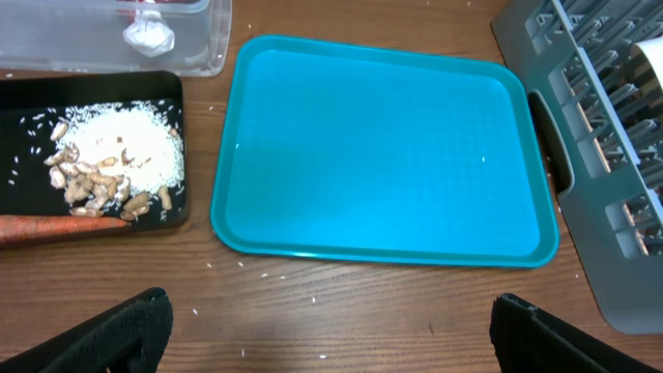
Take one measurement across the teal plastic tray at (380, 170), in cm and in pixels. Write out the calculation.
True size ≈ 41.0 cm
Edges: (221, 141), (541, 164)
Apparent size = √((541 − 221)² + (164 − 141)²) = 321 px
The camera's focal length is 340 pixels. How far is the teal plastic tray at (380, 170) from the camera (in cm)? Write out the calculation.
Distance from the camera = focal length × true size ÷ apparent size = 340 × 41.0 ÷ 321 = 43.4 cm
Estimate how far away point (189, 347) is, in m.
0.323
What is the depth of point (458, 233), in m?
0.403
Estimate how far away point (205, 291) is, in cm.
34.4
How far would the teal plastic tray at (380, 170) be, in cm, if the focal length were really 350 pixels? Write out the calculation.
Distance from the camera = focal length × true size ÷ apparent size = 350 × 41.0 ÷ 321 = 44.7 cm
